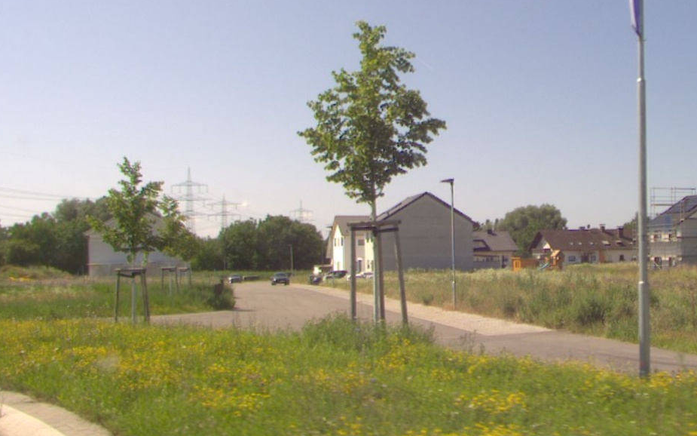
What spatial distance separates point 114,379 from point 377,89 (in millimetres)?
5207

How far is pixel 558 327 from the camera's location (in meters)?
19.5

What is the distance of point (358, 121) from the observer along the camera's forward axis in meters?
10.3

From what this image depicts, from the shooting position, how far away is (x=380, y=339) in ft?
31.6

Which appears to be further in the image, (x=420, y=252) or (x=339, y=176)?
(x=420, y=252)

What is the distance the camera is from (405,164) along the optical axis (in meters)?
10.4

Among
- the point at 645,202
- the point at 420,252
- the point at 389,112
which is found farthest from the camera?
the point at 420,252

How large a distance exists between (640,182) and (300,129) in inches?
175

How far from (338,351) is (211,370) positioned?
87.0 inches

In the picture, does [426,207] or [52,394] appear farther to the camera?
[426,207]

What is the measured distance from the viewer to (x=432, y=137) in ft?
33.2

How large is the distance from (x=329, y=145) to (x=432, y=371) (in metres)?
3.75

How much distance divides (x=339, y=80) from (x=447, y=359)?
415 centimetres

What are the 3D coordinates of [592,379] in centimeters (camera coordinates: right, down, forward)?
(229, 146, 665)

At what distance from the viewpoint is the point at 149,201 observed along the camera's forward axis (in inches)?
739

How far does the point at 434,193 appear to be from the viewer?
252 ft

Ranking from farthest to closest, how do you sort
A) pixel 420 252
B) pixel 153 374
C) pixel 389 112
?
pixel 420 252, pixel 389 112, pixel 153 374

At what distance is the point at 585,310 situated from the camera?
18660 millimetres

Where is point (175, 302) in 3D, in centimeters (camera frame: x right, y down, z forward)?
(-676, 328, 3132)

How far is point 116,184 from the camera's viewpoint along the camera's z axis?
61.4 ft

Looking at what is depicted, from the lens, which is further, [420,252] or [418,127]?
[420,252]

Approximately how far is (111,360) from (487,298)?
21.4 meters

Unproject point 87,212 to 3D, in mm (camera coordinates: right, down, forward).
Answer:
(-5939, -97, 18667)
